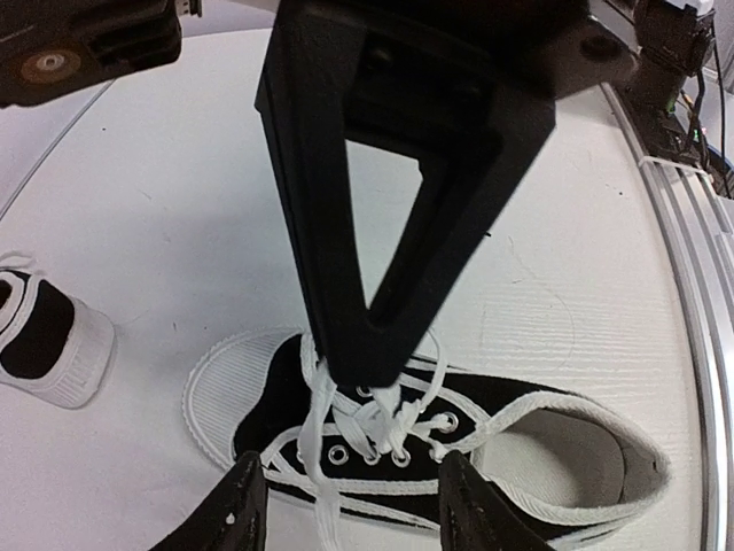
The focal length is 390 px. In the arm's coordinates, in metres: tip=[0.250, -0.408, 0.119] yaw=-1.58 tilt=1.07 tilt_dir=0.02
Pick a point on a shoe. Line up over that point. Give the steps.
Shoe: at (575, 470)
Spot straight below the gripper: (366, 482)
Gap right in the image ≈ 0.103 m
Gap up in the image ≈ -0.003 m
Image right, in the arm's axes = (cos(yaw), sin(yaw)) = (cos(-1.58), sin(-1.58)) = (-0.009, -1.000)
Image up, in the arm's axes = (-sin(yaw), cos(yaw)) = (1.000, -0.009)
Move = gap right × image right + gap up × image up = 0.103 × (-0.009, -1.000) + (-0.003) × (1.000, -0.009) = (-0.004, -0.103) m
New position = tip + move = (0.250, -0.408) + (-0.004, -0.103) = (0.246, -0.511) m
Length of the move = √((-0.004)² + (-0.103)²) = 0.103 m
Lined up before the move (within 0.02 m)? 0.103 ≥ 0.02, so no
